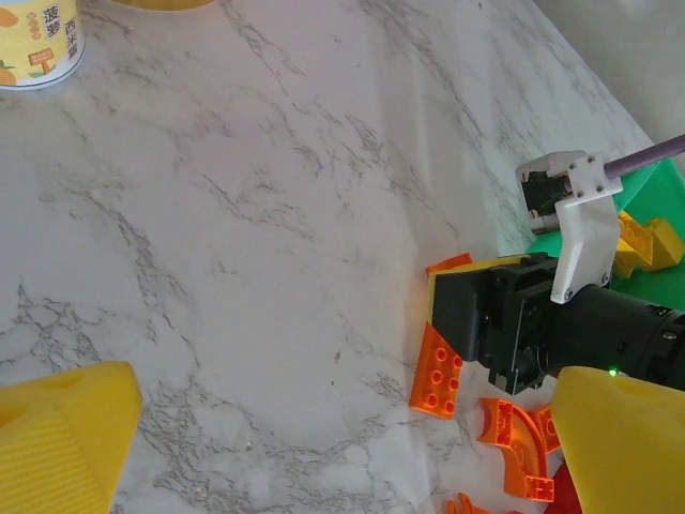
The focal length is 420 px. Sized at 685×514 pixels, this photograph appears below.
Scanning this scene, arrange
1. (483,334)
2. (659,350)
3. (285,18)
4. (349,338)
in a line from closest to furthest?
1. (659,350)
2. (483,334)
3. (349,338)
4. (285,18)

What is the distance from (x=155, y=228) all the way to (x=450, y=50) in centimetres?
32.0

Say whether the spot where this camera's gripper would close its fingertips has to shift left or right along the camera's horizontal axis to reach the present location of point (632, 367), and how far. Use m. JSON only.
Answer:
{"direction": "right", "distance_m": 0.130}

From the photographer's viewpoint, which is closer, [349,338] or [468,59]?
[349,338]

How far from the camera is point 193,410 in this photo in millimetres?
224

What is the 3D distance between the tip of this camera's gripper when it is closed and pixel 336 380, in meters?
0.179

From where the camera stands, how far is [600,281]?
23.5 cm

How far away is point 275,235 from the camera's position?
10.62 inches

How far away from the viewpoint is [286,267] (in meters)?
0.268

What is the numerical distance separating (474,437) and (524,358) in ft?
0.391

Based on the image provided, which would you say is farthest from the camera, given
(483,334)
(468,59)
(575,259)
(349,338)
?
(468,59)

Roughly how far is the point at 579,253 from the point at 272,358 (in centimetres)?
17.7

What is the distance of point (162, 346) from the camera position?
0.224 m

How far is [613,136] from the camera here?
20.26 inches

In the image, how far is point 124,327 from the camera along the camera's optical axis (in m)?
0.217

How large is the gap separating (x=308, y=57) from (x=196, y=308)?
0.671 feet

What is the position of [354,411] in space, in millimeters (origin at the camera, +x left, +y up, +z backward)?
(-9, -100, -268)

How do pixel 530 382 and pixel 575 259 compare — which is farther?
pixel 530 382

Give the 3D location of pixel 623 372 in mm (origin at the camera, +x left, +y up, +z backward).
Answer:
(-129, -54, -190)

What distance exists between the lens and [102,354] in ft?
0.686

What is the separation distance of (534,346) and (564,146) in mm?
322

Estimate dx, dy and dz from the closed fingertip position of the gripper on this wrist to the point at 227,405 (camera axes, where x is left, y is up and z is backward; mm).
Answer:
(64, -54, -137)

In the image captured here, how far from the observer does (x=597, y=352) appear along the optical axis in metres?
0.200

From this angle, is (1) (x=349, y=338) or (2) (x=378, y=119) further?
(2) (x=378, y=119)

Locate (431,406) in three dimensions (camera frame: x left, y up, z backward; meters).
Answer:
(-0.061, -0.101, -0.280)

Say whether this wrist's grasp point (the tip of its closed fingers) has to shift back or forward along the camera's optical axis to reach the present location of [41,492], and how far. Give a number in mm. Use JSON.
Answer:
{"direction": "back", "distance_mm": 28}

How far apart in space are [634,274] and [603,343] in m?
0.295
